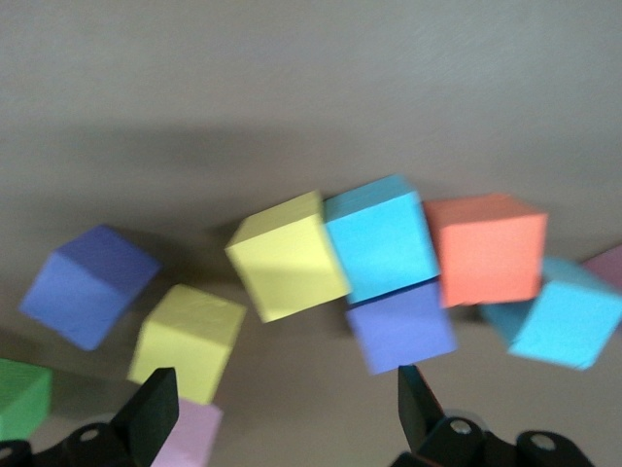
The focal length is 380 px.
How much lateral travel brings the tool tip in line with the green block located at (24, 383)? 24.4 cm left.
Are the jaws nearer the pale pink block located at (187, 448) or the purple cube located at (402, 328)? The purple cube is the closer one.
How far to the side of the end effector does the yellow cube located at (279, 250) lie? 1.0 cm left to line up with the yellow cube located at (279, 250).
Relative to where the hand is now, is the orange-red block located at (489, 235) left or right? Right, judging by the image.
